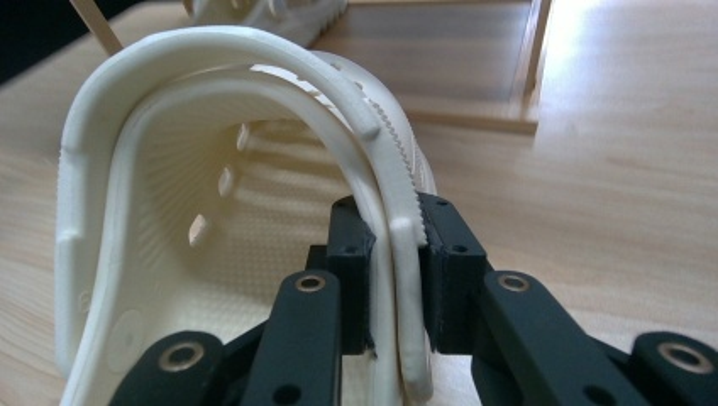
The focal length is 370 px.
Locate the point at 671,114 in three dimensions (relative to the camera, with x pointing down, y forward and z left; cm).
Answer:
(-5.9, 24.4, -20.9)

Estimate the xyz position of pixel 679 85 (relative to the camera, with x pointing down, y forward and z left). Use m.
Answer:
(-0.083, 0.260, -0.228)

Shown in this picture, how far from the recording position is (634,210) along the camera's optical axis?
0.663 feet

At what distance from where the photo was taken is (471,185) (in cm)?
23.4

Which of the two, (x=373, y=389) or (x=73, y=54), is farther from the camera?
(x=73, y=54)

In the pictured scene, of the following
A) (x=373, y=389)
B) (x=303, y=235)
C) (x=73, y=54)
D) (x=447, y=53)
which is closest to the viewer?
(x=373, y=389)

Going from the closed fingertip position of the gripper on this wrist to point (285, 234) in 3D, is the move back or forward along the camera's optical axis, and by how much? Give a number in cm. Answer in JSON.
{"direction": "forward", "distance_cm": 6.2}

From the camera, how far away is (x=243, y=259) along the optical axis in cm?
16.7

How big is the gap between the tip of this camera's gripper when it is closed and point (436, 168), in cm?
14.5

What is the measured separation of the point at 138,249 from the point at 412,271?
7.8 centimetres

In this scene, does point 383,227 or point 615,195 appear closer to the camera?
point 383,227

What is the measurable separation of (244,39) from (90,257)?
0.065m

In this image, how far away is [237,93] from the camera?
0.091m

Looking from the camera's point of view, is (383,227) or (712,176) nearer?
(383,227)

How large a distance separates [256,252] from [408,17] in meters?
0.333

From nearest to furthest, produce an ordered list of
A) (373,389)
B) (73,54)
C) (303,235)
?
(373,389), (303,235), (73,54)

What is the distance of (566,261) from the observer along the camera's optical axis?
0.624ft

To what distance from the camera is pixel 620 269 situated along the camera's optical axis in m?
0.182

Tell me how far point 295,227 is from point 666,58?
31.3cm

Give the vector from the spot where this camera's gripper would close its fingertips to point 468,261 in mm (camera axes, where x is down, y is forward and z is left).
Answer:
(5, -40, -13)

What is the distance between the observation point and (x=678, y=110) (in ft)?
0.800

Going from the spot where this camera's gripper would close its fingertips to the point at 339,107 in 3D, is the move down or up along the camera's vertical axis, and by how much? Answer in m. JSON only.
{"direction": "up", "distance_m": 0.028}

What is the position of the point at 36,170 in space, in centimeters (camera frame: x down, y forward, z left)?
(-3.0, 33.4, 29.4)

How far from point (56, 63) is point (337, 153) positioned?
0.605m

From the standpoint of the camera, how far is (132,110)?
91mm

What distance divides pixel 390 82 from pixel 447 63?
0.178 ft

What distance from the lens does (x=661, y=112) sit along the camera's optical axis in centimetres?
24.6
